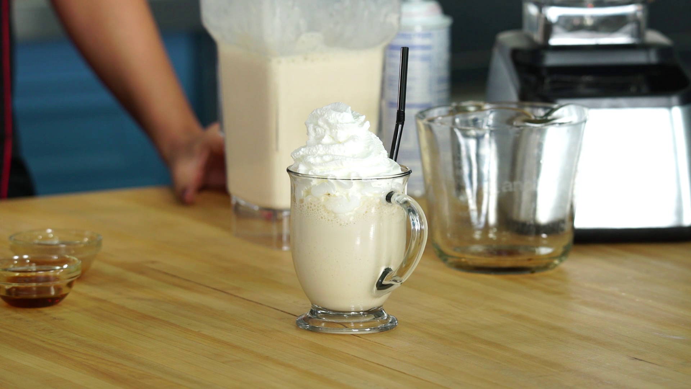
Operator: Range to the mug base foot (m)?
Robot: approx. 1.15 m
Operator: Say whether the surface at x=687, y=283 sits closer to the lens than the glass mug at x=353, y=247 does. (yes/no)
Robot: no
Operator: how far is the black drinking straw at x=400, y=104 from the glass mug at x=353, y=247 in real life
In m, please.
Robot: approx. 0.14 m
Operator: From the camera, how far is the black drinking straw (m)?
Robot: approx. 1.15 m
